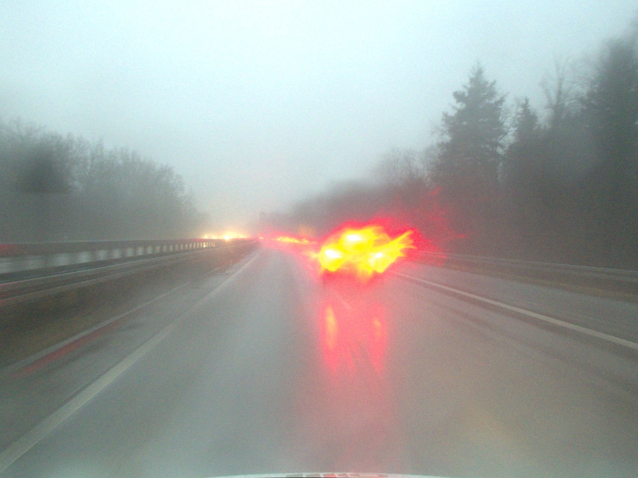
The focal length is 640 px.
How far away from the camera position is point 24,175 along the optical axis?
35.3ft

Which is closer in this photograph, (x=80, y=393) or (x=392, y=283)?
(x=80, y=393)

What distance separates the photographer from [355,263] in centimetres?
1809

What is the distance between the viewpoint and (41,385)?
7.02 m

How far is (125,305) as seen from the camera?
12.5 metres

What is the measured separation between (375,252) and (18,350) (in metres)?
12.1

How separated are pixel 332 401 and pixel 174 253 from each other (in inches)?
751

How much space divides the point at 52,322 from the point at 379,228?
983cm

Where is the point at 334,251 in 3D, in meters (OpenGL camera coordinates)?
(0.43, -0.33, -17.98)

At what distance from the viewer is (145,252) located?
19177 mm

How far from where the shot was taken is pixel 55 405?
19.0ft

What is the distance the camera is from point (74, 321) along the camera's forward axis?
1024cm

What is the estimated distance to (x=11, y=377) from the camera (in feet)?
21.5

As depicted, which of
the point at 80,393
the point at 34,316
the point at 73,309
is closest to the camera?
the point at 80,393

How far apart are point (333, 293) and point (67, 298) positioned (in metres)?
7.60

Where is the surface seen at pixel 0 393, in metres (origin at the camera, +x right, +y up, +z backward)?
(-3.11, -1.44, -6.23)

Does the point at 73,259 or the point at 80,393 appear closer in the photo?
the point at 80,393

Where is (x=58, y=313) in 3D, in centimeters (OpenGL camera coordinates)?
(-457, -124, -1121)

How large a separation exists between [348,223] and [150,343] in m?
9.67

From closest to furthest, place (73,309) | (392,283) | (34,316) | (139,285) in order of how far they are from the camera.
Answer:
(34,316) < (73,309) < (139,285) < (392,283)

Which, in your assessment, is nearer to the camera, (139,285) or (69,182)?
(69,182)

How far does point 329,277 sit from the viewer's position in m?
18.0

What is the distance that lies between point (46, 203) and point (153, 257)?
391 inches
